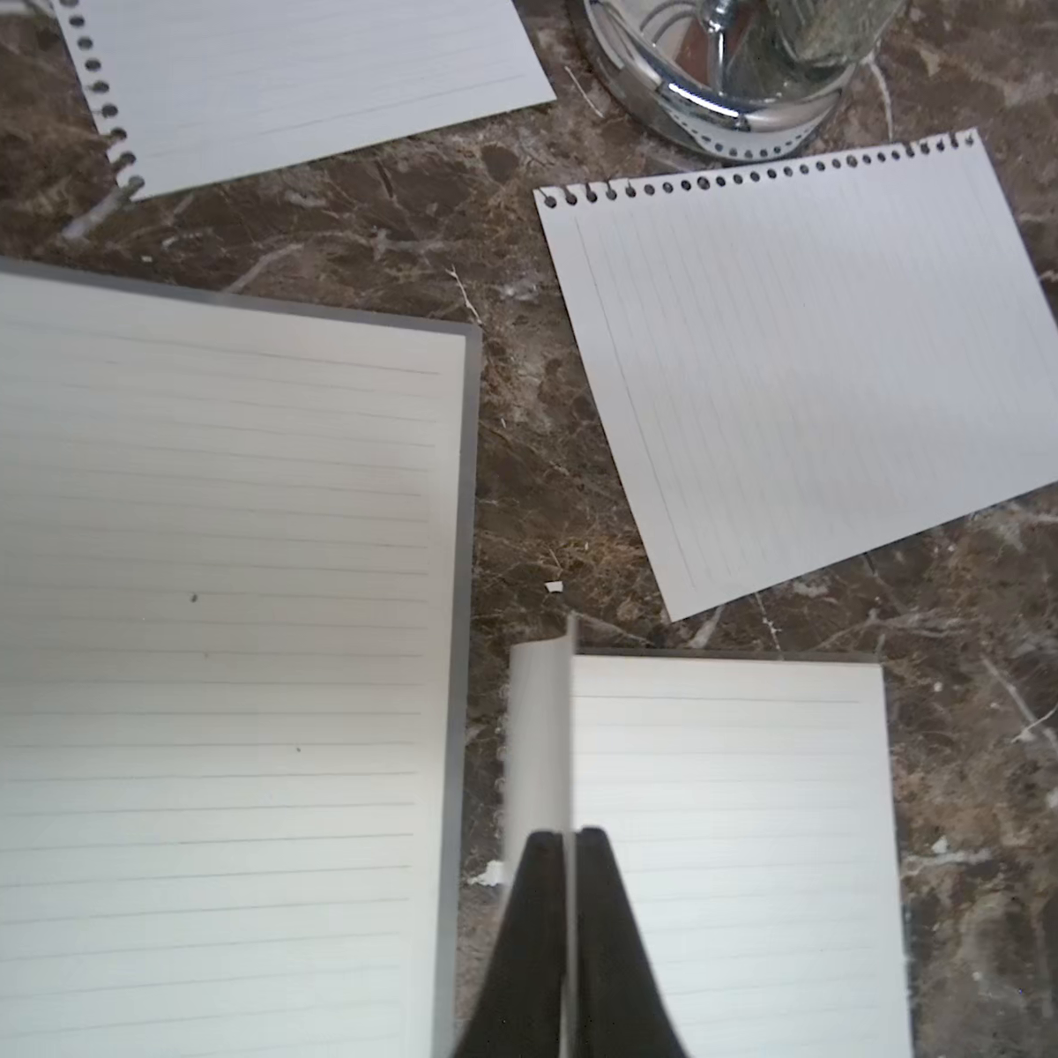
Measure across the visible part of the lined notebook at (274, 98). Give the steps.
Real span ≈ 17.9 cm
Edges: (86, 98), (553, 98)
Apparent span = 553 - 86 = 467 px
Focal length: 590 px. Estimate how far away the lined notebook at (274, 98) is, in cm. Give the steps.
Distance = focal length × real span / apparent span = 590 × 17.9 / 467 = 22.6 cm
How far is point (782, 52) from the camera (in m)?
0.267
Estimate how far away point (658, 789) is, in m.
0.212
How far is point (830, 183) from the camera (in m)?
0.289
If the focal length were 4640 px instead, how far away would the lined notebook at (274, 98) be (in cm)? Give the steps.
Distance = focal length × real span / apparent span = 4640 × 17.9 / 467 = 177.9 cm
